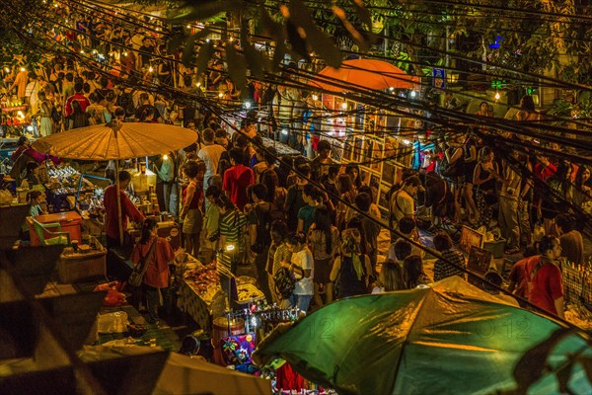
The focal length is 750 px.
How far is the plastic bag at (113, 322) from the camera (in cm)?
806.2
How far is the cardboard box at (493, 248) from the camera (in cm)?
1107.0
